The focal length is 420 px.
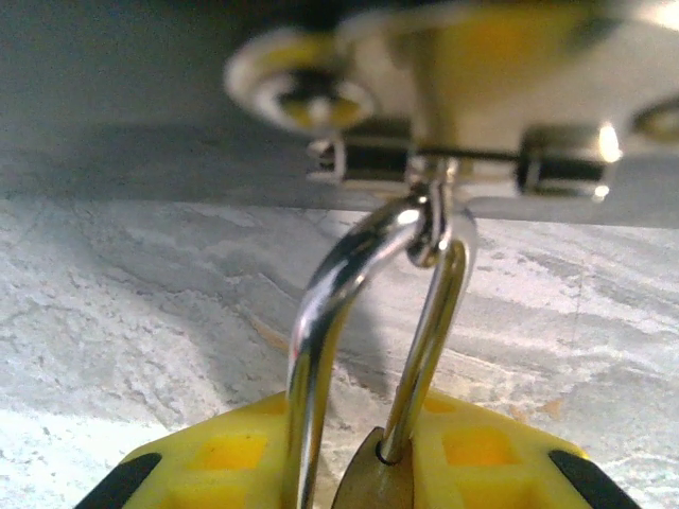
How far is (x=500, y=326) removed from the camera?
9.5 cm

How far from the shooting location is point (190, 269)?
10.3cm

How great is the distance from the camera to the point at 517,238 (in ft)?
0.31

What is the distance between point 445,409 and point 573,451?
22mm

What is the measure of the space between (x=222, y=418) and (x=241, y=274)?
3.7 cm

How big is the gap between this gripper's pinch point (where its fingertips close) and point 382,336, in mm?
18

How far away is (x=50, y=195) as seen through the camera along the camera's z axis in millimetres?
106

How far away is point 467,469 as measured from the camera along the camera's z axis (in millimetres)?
59

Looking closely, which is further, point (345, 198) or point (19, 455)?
point (19, 455)

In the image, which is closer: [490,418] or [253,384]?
[490,418]

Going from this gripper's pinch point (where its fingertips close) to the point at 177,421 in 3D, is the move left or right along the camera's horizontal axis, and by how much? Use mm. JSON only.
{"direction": "left", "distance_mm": 43}

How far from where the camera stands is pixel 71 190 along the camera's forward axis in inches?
3.88

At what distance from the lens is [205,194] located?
0.09 meters

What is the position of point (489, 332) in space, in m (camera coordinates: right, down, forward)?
(0.033, 0.018, 0.096)

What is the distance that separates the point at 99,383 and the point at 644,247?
13.5 centimetres

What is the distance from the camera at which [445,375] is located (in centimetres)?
9.7

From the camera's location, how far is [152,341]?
10.4 cm

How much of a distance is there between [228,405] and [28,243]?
0.07 meters

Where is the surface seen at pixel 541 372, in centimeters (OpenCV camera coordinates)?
(4.5, 2.7, 9.4)

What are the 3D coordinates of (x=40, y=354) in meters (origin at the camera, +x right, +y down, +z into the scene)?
(-0.079, 0.026, 0.107)

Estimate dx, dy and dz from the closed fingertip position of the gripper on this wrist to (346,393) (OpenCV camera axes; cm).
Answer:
(-0.1, -0.2, 0.6)

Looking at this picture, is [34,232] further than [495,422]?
Yes

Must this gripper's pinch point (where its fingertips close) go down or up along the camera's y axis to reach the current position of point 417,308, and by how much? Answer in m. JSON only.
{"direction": "up", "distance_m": 0.023}

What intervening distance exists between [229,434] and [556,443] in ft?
0.17
